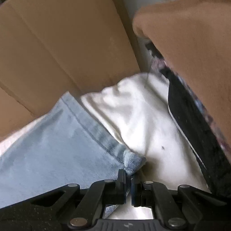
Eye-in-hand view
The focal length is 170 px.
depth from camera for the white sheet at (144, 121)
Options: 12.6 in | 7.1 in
7.1 in
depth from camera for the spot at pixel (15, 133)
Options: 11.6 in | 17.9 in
11.6 in
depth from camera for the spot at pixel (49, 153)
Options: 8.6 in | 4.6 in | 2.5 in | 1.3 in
8.6 in
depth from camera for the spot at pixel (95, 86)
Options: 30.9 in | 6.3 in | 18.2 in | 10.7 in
10.7 in
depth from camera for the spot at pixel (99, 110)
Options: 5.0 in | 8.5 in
8.5 in
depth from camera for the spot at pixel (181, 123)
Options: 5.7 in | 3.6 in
5.7 in
